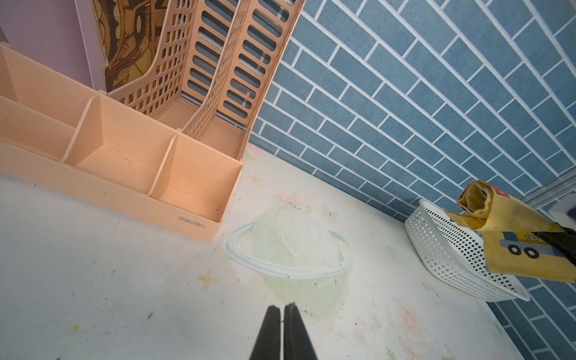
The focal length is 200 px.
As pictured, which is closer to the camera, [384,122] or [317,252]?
[317,252]

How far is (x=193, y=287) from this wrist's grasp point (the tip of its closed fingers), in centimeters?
17.9

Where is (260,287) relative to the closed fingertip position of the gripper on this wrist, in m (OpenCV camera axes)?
(-0.029, 0.071, 0.179)

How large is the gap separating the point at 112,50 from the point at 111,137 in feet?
0.308

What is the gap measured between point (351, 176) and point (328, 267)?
0.313m

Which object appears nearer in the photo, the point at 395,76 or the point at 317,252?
the point at 317,252

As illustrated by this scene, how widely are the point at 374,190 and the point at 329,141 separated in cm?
22.4

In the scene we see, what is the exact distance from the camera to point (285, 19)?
0.380 metres

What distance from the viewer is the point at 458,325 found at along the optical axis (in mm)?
460

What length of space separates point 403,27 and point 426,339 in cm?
55.2

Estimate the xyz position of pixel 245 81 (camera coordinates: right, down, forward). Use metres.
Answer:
(-0.080, -0.228, 0.445)

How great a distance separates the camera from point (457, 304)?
52.0cm

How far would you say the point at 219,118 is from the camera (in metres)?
0.492

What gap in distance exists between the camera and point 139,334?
0.608 feet

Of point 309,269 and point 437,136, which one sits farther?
point 437,136

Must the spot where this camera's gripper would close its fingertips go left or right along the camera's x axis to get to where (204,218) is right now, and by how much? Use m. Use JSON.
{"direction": "left", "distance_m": 0.093}

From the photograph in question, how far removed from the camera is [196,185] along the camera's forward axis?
28.9 cm

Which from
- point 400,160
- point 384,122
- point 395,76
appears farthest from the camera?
point 400,160

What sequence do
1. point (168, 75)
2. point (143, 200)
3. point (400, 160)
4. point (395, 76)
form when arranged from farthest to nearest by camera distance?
point (400, 160)
point (395, 76)
point (168, 75)
point (143, 200)

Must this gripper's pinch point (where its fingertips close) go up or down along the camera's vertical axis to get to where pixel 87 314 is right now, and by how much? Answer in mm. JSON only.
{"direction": "down", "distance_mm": 50}

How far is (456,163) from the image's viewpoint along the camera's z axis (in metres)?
0.569

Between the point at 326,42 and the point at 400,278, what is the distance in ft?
1.649

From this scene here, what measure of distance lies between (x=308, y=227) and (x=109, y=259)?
1.005 feet

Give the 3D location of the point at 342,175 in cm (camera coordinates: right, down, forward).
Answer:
(17.9, -4.4, 59.4)

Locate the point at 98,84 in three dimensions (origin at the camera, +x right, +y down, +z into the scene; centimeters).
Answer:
(-20.8, -11.5, 22.9)

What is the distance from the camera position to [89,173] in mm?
205

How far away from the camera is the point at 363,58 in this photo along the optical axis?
0.414 metres
